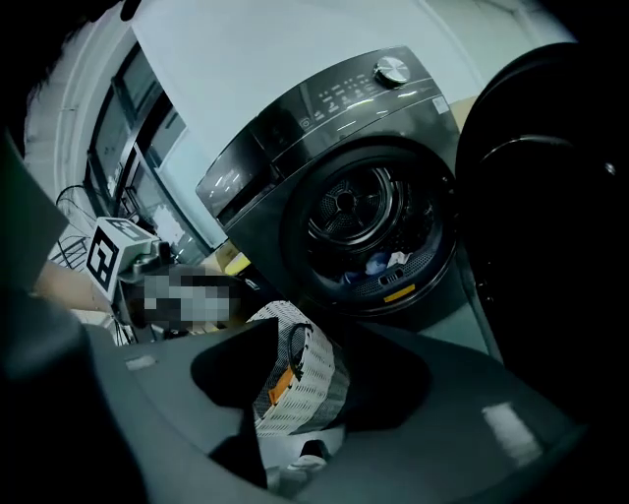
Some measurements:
point x=380, y=259 ↔ the clothes near x=378, y=266 distance (millimeters) = 24
